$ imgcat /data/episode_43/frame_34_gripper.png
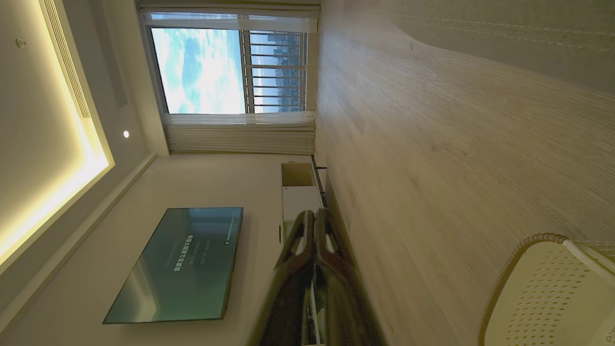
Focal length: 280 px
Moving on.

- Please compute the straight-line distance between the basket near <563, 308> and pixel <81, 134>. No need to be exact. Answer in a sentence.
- The segment joining the basket near <563, 308> and pixel <81, 134> has a length of 3.9 m.
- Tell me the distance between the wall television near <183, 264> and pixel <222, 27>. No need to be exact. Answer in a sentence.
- Measured in 3D, the distance from the wall television near <183, 264> to pixel <222, 27> is 2.9 m.
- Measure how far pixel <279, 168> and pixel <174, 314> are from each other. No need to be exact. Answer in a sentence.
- Pixel <279, 168> and pixel <174, 314> sit about 2.1 m from each other.
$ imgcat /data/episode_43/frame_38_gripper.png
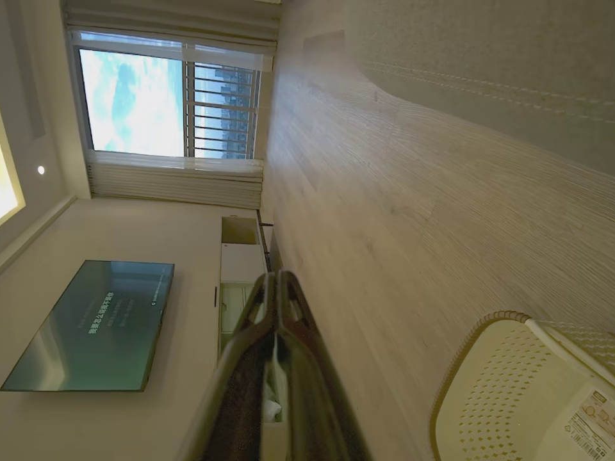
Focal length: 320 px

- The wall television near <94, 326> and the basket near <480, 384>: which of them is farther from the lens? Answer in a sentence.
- Comparing how far the wall television near <94, 326> and the basket near <480, 384> are from the camera, the farther is the wall television.
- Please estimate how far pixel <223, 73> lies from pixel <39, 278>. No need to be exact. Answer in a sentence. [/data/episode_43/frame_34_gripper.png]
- The vector from pixel <223, 73> to pixel <39, 278> has a length of 2.9 m.
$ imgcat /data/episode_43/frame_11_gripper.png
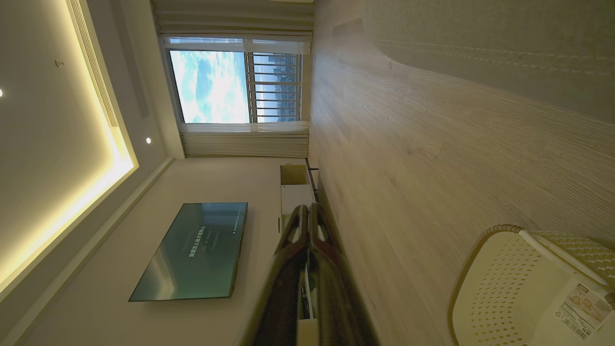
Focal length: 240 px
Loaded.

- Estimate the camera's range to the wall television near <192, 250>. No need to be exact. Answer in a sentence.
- The wall television near <192, 250> is at a depth of 2.1 m.
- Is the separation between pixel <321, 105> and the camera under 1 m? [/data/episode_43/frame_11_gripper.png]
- no
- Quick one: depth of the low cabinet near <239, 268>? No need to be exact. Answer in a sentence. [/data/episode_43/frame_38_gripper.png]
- The range from the camera to the low cabinet near <239, 268> is 2.1 m.
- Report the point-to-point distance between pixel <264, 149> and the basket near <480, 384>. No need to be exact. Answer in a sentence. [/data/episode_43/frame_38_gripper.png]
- Going straight from pixel <264, 149> to the basket near <480, 384> covers 3.5 m.
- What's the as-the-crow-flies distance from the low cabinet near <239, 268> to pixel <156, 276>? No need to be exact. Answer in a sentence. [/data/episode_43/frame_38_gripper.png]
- Taking depth into account, the low cabinet near <239, 268> and pixel <156, 276> are 0.8 m apart.
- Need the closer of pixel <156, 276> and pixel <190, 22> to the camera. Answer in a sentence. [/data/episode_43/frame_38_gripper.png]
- Between pixel <156, 276> and pixel <190, 22>, the lens is nearest to pixel <156, 276>.
